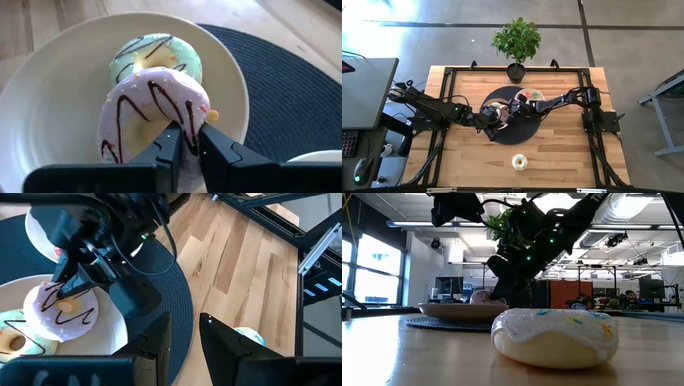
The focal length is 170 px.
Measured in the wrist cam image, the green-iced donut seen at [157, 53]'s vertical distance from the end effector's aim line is 1.5 inches up.
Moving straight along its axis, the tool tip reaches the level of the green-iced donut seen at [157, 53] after 2.6 inches.
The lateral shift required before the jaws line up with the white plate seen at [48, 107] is 4.8 inches left.
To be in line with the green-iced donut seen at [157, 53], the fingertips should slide 1.0 inches left.
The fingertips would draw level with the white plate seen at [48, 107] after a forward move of 1.7 inches.
